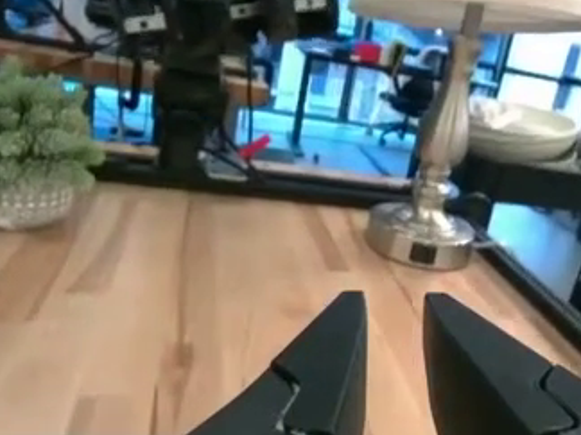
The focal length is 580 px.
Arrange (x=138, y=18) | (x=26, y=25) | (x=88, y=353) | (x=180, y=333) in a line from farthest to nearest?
(x=26, y=25), (x=138, y=18), (x=180, y=333), (x=88, y=353)

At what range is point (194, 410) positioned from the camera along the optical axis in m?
0.36

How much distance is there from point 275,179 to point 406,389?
0.42 m

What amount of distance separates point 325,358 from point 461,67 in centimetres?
59.0

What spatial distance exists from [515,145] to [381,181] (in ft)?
1.91

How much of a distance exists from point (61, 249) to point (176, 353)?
0.19m

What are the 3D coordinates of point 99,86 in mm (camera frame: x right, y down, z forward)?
(-525, -364, 1693)

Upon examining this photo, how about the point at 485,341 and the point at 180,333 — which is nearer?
the point at 485,341

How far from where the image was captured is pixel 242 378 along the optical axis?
1.324 feet

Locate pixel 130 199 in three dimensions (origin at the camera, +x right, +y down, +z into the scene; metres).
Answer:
(-0.181, -0.020, 0.694)

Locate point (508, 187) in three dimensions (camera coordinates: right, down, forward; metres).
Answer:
(0.499, -0.070, 1.297)

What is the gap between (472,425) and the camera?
75mm

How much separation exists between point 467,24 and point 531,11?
86 millimetres

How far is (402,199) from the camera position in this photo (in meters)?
0.81

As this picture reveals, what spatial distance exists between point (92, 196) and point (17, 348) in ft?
1.00

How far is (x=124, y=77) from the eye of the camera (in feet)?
5.53

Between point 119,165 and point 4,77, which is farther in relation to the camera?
point 119,165

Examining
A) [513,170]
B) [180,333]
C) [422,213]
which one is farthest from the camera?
[513,170]

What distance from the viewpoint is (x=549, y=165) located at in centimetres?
133.1

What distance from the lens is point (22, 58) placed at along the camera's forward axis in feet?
5.38

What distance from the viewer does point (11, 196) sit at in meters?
0.53

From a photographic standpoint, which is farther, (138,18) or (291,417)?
(138,18)

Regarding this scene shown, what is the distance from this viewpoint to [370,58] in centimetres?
446.2
